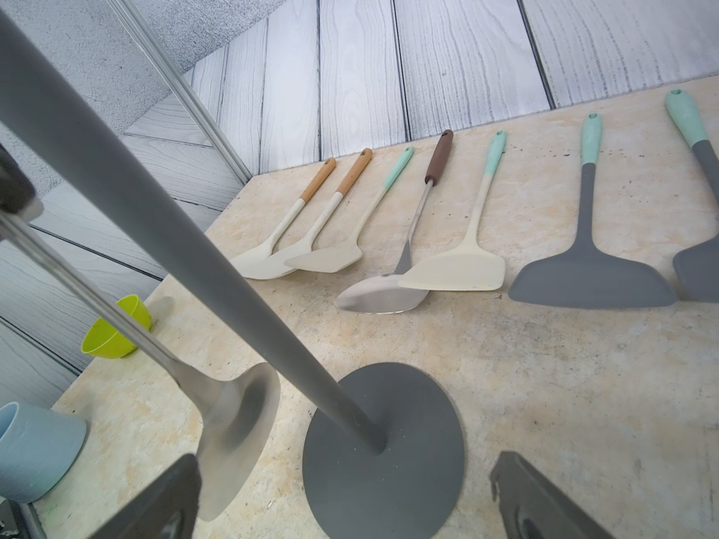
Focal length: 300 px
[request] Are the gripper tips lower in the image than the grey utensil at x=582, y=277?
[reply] Yes.
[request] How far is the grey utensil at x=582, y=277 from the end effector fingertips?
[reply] roughly 9.0 inches
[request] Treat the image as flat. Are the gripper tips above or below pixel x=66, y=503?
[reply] The gripper tips appear above pixel x=66, y=503 in the image.
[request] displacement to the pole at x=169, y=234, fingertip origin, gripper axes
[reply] 2.6 inches to the left, 2.2 inches up and 1.6 inches forward in the hand's frame.
